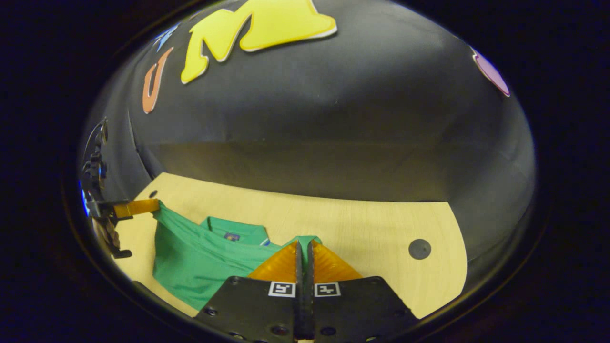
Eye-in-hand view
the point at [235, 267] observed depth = 19.7 centimetres
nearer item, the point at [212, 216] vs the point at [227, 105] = the point at [227, 105]
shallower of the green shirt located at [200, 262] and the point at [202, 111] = the green shirt located at [200, 262]
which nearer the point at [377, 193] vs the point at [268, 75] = the point at [268, 75]
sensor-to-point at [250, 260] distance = 21.1 centimetres
